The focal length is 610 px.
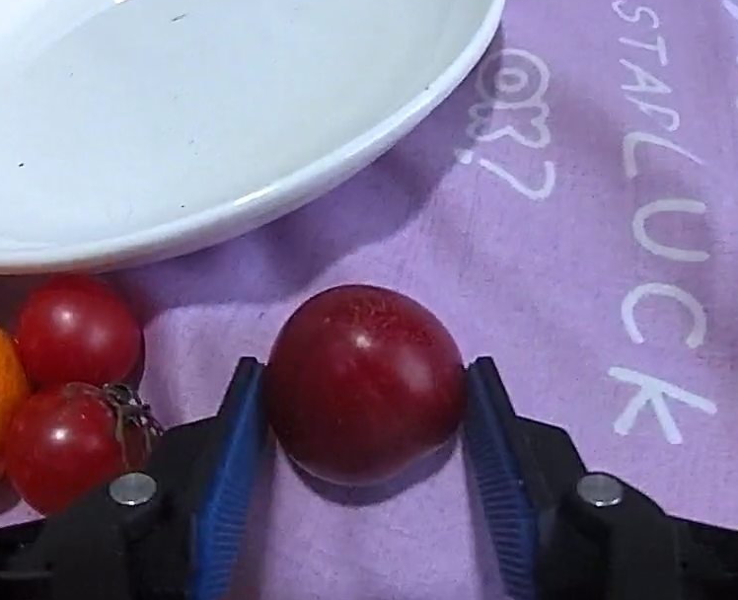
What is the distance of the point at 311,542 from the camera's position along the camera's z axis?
123 mm

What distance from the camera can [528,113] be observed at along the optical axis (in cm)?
18.2

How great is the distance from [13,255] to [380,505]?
10.2 centimetres

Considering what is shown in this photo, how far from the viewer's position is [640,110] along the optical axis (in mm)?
180

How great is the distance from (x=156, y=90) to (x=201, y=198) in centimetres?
6.6

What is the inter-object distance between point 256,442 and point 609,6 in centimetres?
21.9

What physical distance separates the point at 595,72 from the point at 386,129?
103mm

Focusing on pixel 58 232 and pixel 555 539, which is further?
pixel 58 232

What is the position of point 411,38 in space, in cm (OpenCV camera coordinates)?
(1.5, -9.1, 19.8)

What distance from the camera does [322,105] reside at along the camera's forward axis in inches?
7.47

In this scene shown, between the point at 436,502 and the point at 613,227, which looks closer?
the point at 436,502

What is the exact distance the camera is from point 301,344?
0.377 ft

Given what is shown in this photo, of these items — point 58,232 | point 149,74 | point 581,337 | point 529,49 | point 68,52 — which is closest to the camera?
point 581,337

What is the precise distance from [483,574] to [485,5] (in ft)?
0.508

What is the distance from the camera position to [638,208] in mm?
158

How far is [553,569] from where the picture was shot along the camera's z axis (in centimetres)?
7.3

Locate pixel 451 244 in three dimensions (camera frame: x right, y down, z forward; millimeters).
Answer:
(22, -15, 161)

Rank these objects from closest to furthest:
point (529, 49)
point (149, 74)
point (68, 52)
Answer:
point (529, 49), point (149, 74), point (68, 52)

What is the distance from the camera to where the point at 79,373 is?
0.433 feet

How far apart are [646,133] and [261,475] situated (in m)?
0.148

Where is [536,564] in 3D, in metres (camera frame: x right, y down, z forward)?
(0.022, 0.036, 0.074)

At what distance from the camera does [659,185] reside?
159 mm

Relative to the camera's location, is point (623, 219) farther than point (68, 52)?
No
